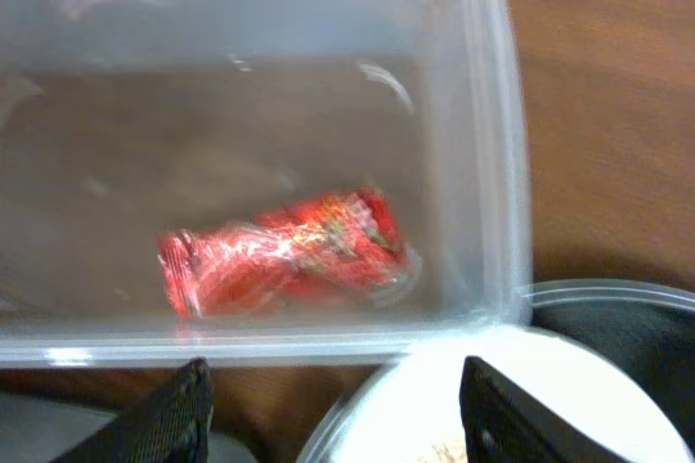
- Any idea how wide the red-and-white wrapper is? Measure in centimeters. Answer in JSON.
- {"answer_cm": 5.4}
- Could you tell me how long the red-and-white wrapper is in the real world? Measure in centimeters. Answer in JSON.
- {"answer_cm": 13.7}
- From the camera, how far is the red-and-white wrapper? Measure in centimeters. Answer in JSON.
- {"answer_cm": 23.7}
